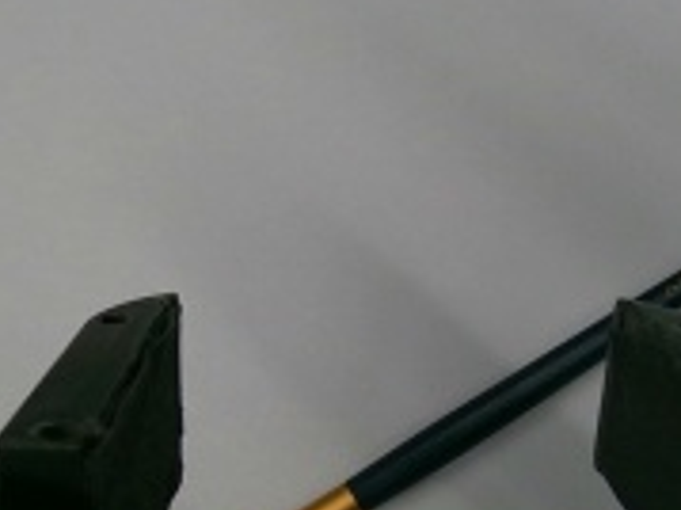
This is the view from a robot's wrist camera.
Along the optical axis, the point at (5, 70) is offset behind the point at (302, 279) by 29 millimeters.
The distance between the lens and the makeup brush near (496, 405) is 158 millimeters.
From the viewpoint of this photo, the point at (416, 157) is 180 millimeters away.
The camera depth at the point at (70, 43) is 203 millimeters.
A string stretched from the point at (416, 157) to the makeup brush near (496, 405) would measure 56 millimeters.
In camera coordinates, the point at (264, 226) has a depth of 180 millimeters.
From the viewpoint of this photo, the point at (195, 112) is 192 millimeters away.
